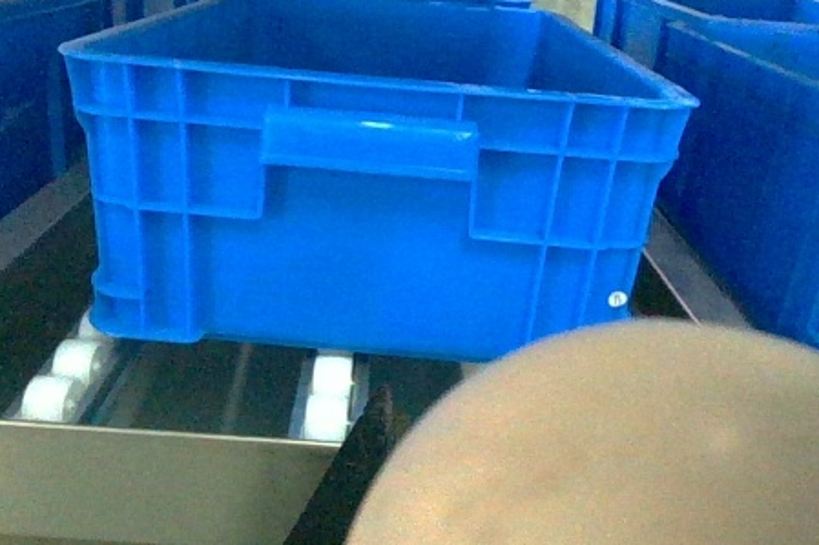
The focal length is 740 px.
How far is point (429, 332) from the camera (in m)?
0.417
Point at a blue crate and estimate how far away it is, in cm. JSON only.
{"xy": [369, 174], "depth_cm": 37.7}
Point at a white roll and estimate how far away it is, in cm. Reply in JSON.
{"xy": [53, 396], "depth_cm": 38.2}
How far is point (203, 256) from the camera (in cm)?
40.3
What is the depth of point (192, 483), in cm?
33.0
